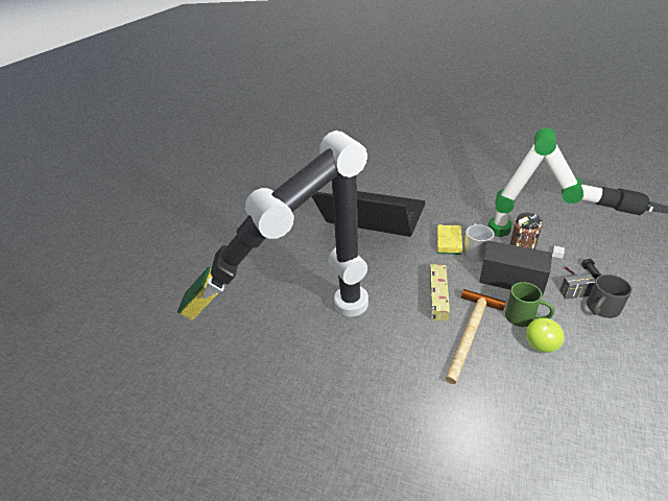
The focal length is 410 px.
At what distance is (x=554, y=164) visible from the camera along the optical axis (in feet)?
3.687

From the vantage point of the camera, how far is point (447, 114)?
2074mm

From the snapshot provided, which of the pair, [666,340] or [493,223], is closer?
[666,340]

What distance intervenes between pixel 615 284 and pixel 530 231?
0.795 feet

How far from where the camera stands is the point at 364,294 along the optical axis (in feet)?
3.702

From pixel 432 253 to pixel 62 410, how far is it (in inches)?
42.10

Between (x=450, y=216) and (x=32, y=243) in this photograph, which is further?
(x=32, y=243)

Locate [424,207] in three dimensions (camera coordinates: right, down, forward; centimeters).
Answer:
(32.4, -15.5, 147.8)

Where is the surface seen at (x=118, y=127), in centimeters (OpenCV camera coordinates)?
(-123.4, -70.2, 236.0)

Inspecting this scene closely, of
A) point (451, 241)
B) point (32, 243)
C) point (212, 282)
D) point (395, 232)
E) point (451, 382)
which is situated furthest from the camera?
point (32, 243)

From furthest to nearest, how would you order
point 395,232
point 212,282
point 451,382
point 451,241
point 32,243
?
1. point 32,243
2. point 395,232
3. point 451,241
4. point 451,382
5. point 212,282

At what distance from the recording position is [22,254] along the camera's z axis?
4.891ft

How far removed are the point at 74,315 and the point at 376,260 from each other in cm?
91.8

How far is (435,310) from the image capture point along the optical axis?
41.64 inches

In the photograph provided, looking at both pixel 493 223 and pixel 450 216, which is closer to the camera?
pixel 493 223

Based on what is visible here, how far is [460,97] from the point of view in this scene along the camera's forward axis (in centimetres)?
222.3

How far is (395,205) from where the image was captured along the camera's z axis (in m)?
1.194

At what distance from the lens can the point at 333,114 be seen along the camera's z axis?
2.213m

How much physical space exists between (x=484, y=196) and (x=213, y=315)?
1018 mm

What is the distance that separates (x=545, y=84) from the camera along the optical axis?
225.7 centimetres

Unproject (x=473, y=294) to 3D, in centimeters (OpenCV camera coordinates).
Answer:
(37.3, 11.9, 110.4)

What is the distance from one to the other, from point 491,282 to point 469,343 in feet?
0.781

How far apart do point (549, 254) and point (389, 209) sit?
1.471ft
